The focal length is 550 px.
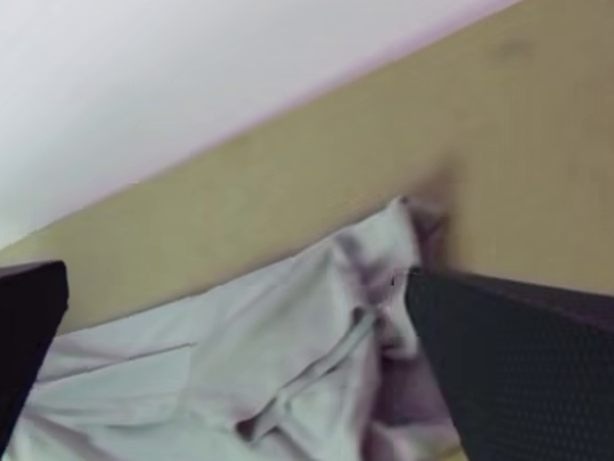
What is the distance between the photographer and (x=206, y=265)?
0.533m

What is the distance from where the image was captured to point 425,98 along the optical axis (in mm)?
428

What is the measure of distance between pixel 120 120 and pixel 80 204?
0.764ft

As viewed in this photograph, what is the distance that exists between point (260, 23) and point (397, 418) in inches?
12.93

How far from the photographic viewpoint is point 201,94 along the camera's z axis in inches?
20.29

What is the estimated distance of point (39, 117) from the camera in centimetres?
53.4

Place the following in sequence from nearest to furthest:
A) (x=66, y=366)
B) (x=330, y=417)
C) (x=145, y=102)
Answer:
1. (x=330, y=417)
2. (x=145, y=102)
3. (x=66, y=366)

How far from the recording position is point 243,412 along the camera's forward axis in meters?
0.423

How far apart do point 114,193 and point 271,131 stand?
271 millimetres

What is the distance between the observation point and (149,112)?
0.539m

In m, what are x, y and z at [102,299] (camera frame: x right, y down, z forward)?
(-0.242, 0.088, 0.627)

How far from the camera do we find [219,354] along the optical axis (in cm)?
47.2

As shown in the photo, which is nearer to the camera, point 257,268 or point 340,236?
point 340,236

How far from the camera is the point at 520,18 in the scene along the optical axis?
1.269 feet

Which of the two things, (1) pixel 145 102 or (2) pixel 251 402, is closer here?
(2) pixel 251 402

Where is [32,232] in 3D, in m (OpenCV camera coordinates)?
(-0.437, 0.014, 0.806)

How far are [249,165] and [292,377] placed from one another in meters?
0.223

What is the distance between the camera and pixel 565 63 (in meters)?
0.356

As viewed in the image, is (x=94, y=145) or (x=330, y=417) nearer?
(x=330, y=417)

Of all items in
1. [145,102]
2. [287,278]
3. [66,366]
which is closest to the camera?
[287,278]

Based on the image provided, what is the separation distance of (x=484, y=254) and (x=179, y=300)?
303mm

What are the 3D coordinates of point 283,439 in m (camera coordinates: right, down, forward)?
(-0.015, 0.164, 0.408)

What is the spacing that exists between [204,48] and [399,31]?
0.171m
